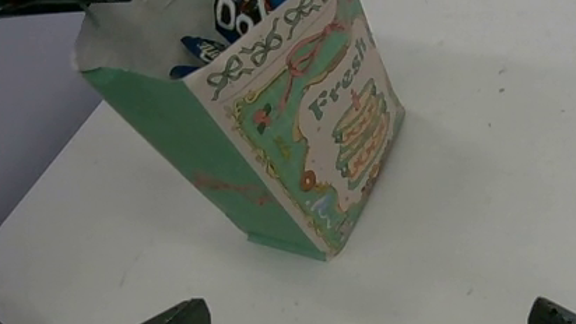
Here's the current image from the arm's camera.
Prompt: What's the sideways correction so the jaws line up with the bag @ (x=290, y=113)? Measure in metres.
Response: Left 0.06 metres

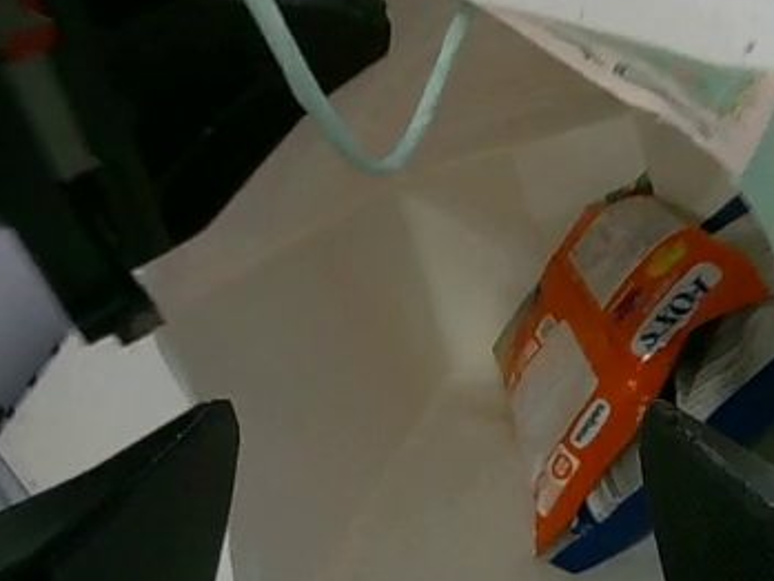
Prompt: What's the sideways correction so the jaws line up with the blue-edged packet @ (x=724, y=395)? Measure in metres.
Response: Right 0.10 metres

